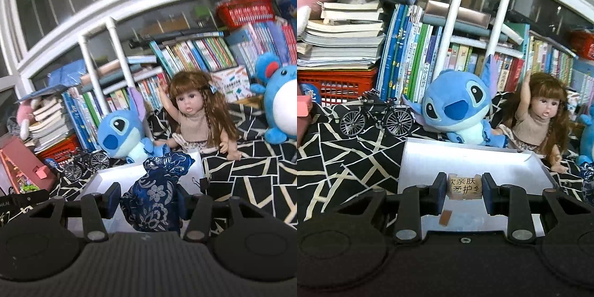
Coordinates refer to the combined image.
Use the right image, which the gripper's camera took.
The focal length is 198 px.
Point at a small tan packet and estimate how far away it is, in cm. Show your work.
Location: (464, 189)
Edges: (464, 200), (464, 177)
Size in the image = 200 - 177 = 23 px
Actual size ≈ 1.6 cm
Distance = focal length × actual size / size in the image = 198 × 1.6 / 23 = 13.8 cm
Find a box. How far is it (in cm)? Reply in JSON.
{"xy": [493, 166], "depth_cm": 41.7}
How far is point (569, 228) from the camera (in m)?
0.06
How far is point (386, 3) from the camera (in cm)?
36.4
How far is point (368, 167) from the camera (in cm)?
32.4
